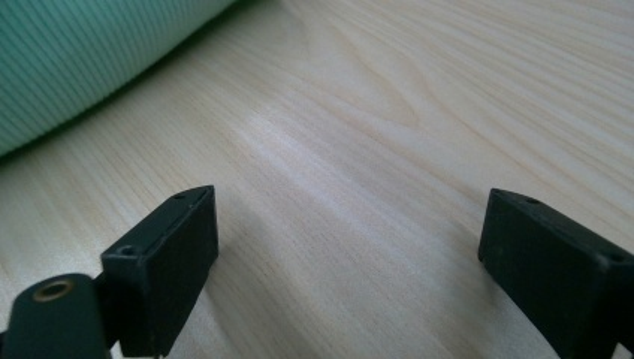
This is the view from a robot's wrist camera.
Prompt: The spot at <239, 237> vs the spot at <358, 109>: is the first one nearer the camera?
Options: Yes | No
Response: Yes

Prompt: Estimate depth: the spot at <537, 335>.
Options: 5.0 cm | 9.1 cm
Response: 9.1 cm

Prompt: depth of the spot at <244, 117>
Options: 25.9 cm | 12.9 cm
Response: 12.9 cm

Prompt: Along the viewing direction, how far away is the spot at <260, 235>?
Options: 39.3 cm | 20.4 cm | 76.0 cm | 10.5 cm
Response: 10.5 cm

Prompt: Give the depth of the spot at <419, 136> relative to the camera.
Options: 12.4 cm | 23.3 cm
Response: 12.4 cm

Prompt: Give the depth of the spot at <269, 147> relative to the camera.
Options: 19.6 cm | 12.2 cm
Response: 12.2 cm

